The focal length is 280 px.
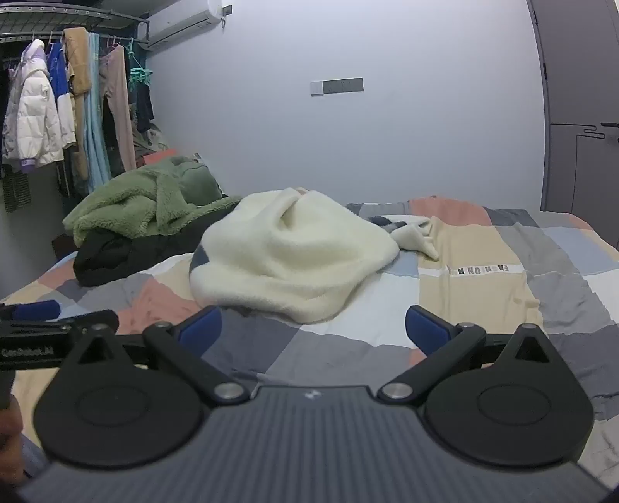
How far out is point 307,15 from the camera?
1.557m

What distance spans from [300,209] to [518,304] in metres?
0.455

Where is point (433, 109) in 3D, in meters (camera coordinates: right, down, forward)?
(0.752, -0.820, 1.583)

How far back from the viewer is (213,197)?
965mm

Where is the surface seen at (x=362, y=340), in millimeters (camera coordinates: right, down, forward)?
(65, 136, 367)

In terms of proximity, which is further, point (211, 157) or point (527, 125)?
point (211, 157)

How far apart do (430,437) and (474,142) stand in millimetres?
1939

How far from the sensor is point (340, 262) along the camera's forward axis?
0.511 meters

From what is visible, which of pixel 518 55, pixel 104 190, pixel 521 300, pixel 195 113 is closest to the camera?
pixel 521 300

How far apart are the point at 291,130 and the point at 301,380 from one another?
72.27 inches

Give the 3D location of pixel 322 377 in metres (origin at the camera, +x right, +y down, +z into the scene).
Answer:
(0.010, 0.163, 0.315)

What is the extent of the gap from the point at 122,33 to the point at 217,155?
4.554 feet

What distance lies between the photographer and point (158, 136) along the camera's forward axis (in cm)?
204.8

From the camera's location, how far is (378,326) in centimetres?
39.8

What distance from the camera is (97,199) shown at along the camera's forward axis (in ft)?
2.287

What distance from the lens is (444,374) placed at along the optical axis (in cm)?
6.3

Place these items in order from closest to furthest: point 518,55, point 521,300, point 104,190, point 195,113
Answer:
point 521,300
point 104,190
point 518,55
point 195,113

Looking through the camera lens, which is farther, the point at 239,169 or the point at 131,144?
the point at 239,169

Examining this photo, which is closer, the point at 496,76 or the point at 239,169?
the point at 496,76

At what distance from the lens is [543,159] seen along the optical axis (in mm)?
1422

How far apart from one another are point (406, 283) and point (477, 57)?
175.2cm

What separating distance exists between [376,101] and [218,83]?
1196 mm

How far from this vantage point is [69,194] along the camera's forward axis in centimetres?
123.5
